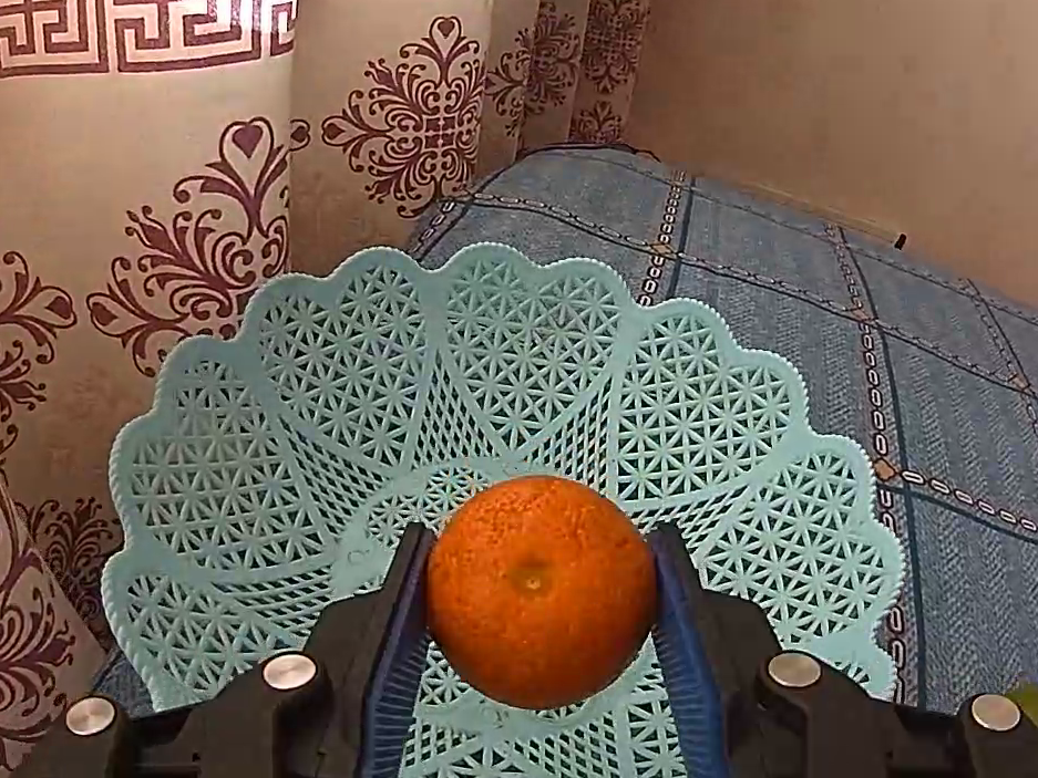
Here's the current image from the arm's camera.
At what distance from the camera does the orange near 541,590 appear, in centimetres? about 9.3 centimetres
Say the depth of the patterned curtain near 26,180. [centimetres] about 18.5 centimetres
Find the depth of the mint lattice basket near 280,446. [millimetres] about 212 millimetres
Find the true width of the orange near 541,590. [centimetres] about 3.5 centimetres
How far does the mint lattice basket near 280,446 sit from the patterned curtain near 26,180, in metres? about 0.136 metres
